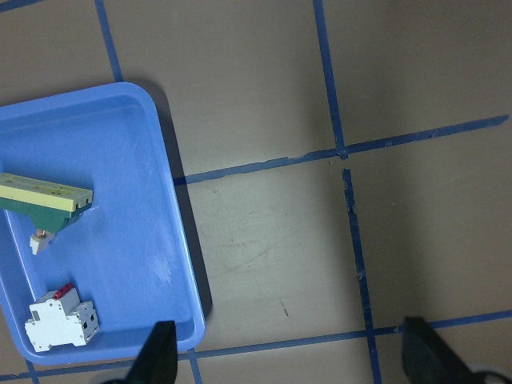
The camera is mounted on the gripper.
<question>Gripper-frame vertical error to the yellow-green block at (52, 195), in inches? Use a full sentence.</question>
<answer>The up/down offset of the yellow-green block at (52, 195) from the tool axis, in the end effector's frame, is 1.1 inches up.</answer>
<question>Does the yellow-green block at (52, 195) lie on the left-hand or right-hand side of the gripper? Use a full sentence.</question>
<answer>Relative to my fingers, the yellow-green block at (52, 195) is on my left.</answer>
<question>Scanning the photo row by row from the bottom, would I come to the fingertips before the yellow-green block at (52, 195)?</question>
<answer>Yes.</answer>
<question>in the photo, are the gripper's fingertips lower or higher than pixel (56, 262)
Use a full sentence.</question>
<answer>In the photo, the gripper's fingertips appear lower than pixel (56, 262).</answer>
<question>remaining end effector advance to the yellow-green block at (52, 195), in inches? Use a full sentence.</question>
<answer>The forward distance from the fingertips along the gripper's axis to the yellow-green block at (52, 195) is 10.5 inches.</answer>
